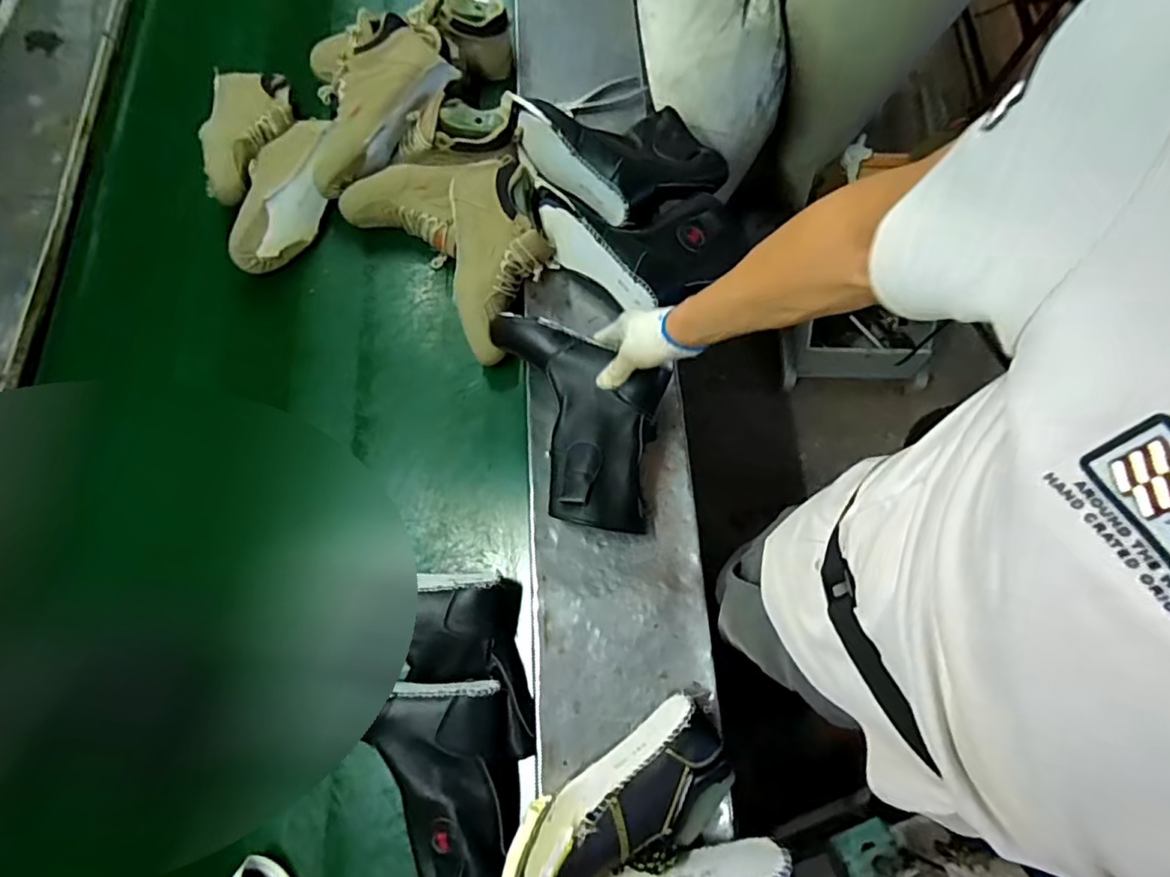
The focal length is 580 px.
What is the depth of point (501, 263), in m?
0.831
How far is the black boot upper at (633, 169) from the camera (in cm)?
93.6
